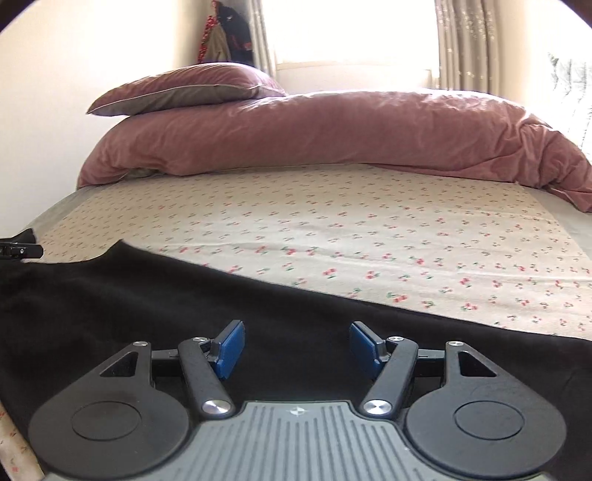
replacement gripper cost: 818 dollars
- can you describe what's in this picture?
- a gripper is held over a bed with a floral sheet, with dark fabric spread across the near side and pinkish bedding bunched up at the far end by a window.
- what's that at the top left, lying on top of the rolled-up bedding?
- a pillow
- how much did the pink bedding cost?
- can't tell from the photo
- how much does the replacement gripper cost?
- 818 dollars
- is point (257, 67) closer than 93 centimetres to the camera
- No.
